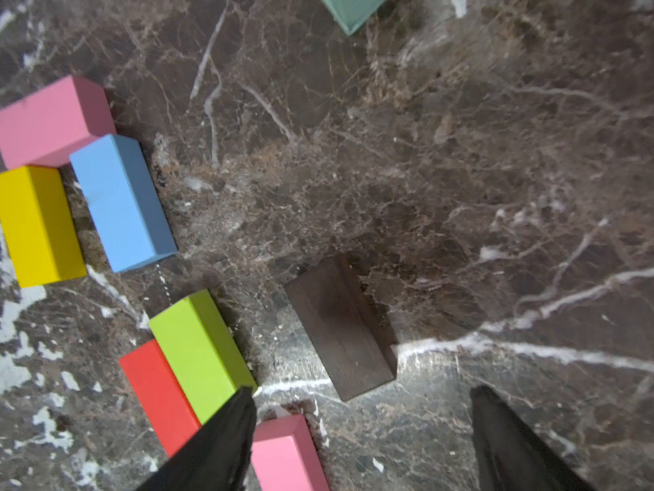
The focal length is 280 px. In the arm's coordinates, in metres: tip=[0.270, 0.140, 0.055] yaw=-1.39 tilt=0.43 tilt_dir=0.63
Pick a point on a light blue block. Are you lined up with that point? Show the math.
Light blue block: pixel (109, 166)
Where the gripper would land: (376, 360)
Offset right in the image ≈ -0.133 m
Offset up in the image ≈ 0.083 m
Image right, in the arm's axes = (cos(yaw), sin(yaw)) = (cos(-1.39), sin(-1.39)) = (0.180, -0.984)
Image up, in the arm's axes = (-sin(yaw), cos(yaw)) = (0.984, 0.180)
Move = offset right × image right + offset up × image up = -0.133 × (0.180, -0.984) + 0.083 × (0.984, 0.180) = (0.058, 0.146) m
Target = tip + move = (0.270, 0.140) + (0.058, 0.146) = (0.328, 0.286) m
Distance to move = √(0.058² + 0.146²) = 0.157 m
Lined up (within 0.02 m)? 0.157 ≥ 0.02, so no
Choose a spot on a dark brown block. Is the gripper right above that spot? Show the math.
Dark brown block: pixel (338, 318)
Where the gripper would land: (376, 360)
Offset right in the image ≈ -0.017 m
Offset up in the image ≈ 0.017 m
Image right, in the arm's axes = (cos(yaw), sin(yaw)) = (cos(-1.39), sin(-1.39)) = (0.180, -0.984)
Image up, in the arm's axes = (-sin(yaw), cos(yaw)) = (0.984, 0.180)
Move = offset right × image right + offset up × image up = -0.017 × (0.180, -0.984) + 0.017 × (0.984, 0.180) = (0.014, 0.020) m
Target = tip + move = (0.270, 0.140) + (0.014, 0.020) = (0.284, 0.160) m
Distance to move = √(0.014² + 0.020²) = 0.024 m
Lined up (within 0.02 m)? 0.024 ≥ 0.02, so no
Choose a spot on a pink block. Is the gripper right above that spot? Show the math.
Pink block: pixel (60, 118)
Where the gripper would land: (376, 360)
Offset right in the image ≈ -0.160 m
Offset up in the image ≈ 0.107 m
Image right, in the arm's axes = (cos(yaw), sin(yaw)) = (cos(-1.39), sin(-1.39)) = (0.180, -0.984)
Image up, in the arm's axes = (-sin(yaw), cos(yaw)) = (0.984, 0.180)
Move = offset right × image right + offset up × image up = -0.160 × (0.180, -0.984) + 0.107 × (0.984, 0.180) = (0.076, 0.177) m
Target = tip + move = (0.270, 0.140) + (0.076, 0.177) = (0.346, 0.317) m
Distance to move = √(0.076² + 0.177²) = 0.193 m
Lined up (within 0.02 m)? 0.193 ≥ 0.02, so no
